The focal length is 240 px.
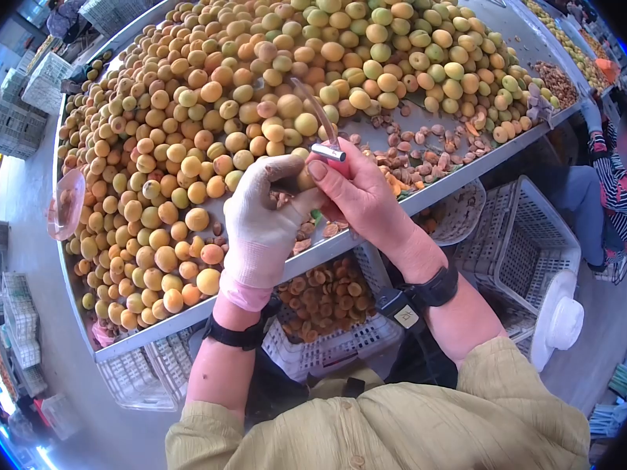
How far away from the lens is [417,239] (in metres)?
0.230

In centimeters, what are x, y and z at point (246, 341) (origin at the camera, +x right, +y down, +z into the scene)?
(-7.6, 12.0, 24.6)

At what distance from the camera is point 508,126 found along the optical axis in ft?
1.228

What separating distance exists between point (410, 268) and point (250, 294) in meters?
0.166

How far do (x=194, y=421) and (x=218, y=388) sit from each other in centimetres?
5.7

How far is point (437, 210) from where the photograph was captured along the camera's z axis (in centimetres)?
73.5

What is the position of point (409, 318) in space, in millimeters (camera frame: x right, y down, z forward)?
(110, 95, 247)

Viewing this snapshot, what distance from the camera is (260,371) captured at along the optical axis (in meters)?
0.325

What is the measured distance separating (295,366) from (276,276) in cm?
48.5

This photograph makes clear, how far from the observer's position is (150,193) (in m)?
0.348

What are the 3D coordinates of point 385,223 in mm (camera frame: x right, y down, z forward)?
(66, -11, 216)

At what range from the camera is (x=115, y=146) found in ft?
1.158

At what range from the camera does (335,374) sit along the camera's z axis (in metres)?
0.469

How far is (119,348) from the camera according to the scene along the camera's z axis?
0.330 m

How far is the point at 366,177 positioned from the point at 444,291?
148mm

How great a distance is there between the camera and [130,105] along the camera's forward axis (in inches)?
12.62

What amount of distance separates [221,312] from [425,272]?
0.221 meters

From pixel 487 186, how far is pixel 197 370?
1.048 metres
